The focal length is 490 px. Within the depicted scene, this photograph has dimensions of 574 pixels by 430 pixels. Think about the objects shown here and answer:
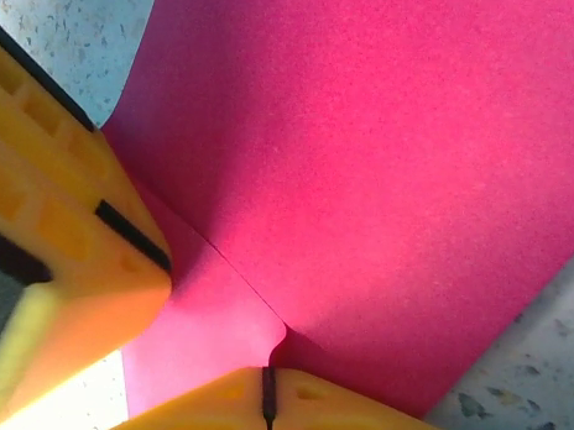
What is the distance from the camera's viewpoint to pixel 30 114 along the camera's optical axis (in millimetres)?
92

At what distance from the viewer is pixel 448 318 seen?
2.94 inches

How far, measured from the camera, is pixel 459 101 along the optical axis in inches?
2.81

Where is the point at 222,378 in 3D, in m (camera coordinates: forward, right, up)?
(0.083, -0.011, -0.028)

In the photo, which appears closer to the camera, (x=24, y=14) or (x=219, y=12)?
(x=219, y=12)

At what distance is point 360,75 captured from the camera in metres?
0.080

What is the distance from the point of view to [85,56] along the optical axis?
123mm

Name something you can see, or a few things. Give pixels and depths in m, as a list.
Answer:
- paper (400, 99): 0.076 m

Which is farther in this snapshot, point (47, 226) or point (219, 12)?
point (219, 12)

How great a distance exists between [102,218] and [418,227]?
56 mm

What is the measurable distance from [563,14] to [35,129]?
0.083 meters

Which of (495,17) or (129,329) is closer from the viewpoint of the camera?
(495,17)

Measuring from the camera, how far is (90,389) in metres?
0.134

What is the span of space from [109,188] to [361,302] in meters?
0.053

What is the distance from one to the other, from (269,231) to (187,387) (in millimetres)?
44

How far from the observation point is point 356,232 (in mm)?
83

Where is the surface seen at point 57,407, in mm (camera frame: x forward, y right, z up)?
(145, -70, -59)

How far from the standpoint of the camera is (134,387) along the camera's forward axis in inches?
4.75
